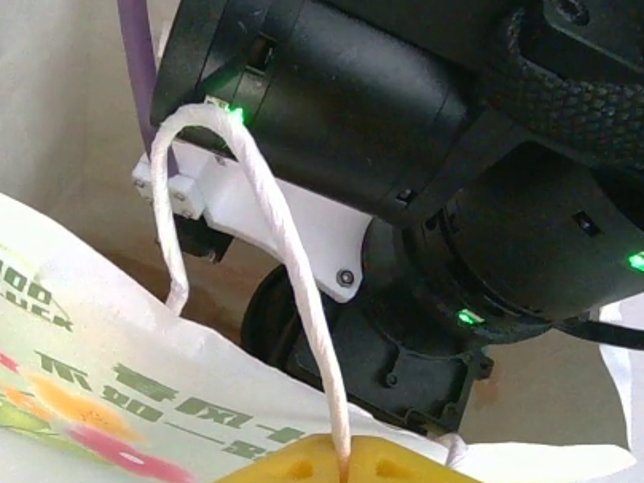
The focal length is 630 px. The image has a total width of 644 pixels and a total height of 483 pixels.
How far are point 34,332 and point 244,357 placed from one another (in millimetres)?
74

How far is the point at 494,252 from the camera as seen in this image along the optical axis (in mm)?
150

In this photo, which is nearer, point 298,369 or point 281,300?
point 298,369

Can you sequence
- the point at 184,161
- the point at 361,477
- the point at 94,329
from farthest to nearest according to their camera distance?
1. the point at 184,161
2. the point at 94,329
3. the point at 361,477

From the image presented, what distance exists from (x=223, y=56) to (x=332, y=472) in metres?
0.071

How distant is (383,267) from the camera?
0.193 meters

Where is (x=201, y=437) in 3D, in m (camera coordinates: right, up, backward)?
(-0.041, -0.066, -0.213)

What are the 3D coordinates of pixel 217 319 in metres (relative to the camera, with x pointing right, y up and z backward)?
(-0.066, -0.050, -0.400)

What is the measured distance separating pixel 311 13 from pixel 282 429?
12.0cm

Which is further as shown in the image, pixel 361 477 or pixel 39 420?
pixel 39 420

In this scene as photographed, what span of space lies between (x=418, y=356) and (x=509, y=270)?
0.069 m

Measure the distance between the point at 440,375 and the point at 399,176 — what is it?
10.8 centimetres

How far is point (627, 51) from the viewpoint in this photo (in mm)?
99

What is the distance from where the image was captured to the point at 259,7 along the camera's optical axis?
0.345ft

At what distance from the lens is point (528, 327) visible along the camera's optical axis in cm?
17.2

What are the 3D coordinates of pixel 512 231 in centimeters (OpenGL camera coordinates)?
(4.4, 0.2, -14.2)

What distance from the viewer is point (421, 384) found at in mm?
208

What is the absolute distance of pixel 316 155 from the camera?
0.122 metres

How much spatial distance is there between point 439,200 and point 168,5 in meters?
0.155

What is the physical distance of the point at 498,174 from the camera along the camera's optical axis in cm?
13.9

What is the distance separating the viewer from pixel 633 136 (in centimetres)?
9.8

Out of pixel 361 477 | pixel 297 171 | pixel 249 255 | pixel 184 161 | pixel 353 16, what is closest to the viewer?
pixel 361 477

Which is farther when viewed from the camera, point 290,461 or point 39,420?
point 39,420
